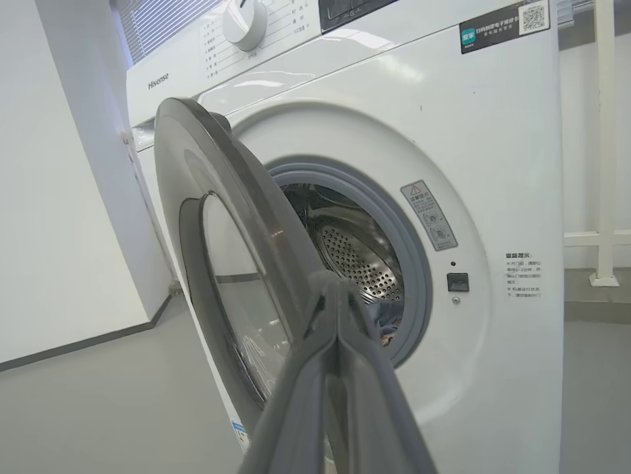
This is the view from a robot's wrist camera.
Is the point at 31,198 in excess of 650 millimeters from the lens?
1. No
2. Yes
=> 2. Yes
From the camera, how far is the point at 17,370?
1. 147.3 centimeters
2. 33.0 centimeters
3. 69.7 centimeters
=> 1. 147.3 centimeters
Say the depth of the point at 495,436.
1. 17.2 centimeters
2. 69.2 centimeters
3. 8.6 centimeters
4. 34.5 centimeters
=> 4. 34.5 centimeters
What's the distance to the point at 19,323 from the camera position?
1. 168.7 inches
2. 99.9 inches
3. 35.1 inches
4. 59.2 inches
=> 4. 59.2 inches
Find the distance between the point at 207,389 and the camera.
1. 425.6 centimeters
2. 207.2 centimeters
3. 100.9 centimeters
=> 3. 100.9 centimeters
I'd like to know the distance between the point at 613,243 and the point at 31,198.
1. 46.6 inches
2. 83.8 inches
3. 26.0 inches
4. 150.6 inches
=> 2. 83.8 inches
